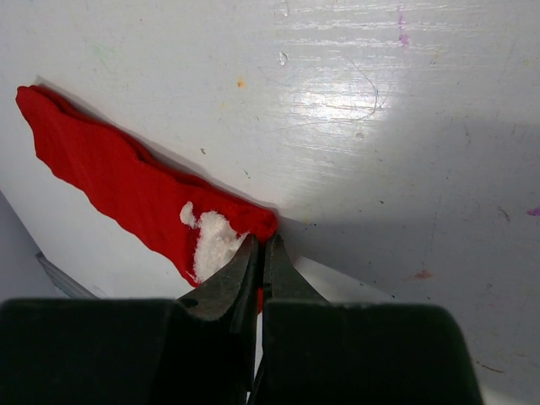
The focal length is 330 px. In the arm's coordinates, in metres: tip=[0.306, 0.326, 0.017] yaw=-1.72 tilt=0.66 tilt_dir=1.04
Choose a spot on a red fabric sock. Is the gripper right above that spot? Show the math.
Red fabric sock: at (87, 152)
Spot straight below the gripper: (272, 234)
Error right in the picture ≈ -0.133 m
Error up in the picture ≈ 0.006 m
Picture right, in the arm's axes = (cos(yaw), sin(yaw)) = (cos(-1.72), sin(-1.72)) = (-0.149, -0.989)
Picture up, in the arm's axes = (-sin(yaw), cos(yaw)) = (0.989, -0.149)
Move = error right × picture right + error up × picture up = -0.133 × (-0.149, -0.989) + 0.006 × (0.989, -0.149) = (0.026, 0.131) m
Target = tip + move = (0.306, 0.326) + (0.026, 0.131) = (0.332, 0.457) m
Distance to move = √(0.026² + 0.131²) = 0.134 m
Lined up (within 0.02 m)? 0.134 ≥ 0.02, so no
